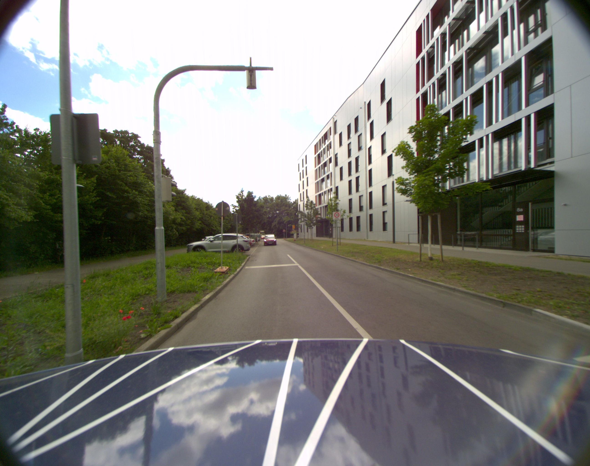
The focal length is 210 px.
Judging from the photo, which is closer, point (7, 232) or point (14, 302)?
point (14, 302)

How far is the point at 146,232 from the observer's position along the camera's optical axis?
64.0 ft

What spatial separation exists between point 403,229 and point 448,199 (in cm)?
1169

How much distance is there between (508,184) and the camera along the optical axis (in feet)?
33.7

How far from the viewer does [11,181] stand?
766cm

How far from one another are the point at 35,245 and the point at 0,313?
8524mm

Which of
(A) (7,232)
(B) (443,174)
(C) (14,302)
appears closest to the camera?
(C) (14,302)

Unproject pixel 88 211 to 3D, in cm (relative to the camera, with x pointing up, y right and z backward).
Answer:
(135, -1200, -1197)

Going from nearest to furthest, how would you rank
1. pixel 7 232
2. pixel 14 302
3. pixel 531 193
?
1. pixel 14 302
2. pixel 7 232
3. pixel 531 193

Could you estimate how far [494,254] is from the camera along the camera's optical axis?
9975 millimetres

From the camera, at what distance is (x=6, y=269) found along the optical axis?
889cm

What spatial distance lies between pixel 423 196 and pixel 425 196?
0.54ft

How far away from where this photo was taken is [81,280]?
278 inches

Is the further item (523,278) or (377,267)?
(377,267)

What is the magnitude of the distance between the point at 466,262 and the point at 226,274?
9521 mm

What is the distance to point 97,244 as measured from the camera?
1385 centimetres

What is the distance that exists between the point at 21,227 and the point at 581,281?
18841mm

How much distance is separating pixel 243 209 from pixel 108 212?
2005 centimetres

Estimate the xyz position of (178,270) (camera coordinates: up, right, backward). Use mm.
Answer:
(-1606, -5317, -9365)

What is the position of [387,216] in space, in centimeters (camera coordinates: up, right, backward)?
(204, 985, -2238)

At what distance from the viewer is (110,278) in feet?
25.4

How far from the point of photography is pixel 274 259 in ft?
44.6

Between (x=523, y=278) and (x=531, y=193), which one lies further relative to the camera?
(x=531, y=193)
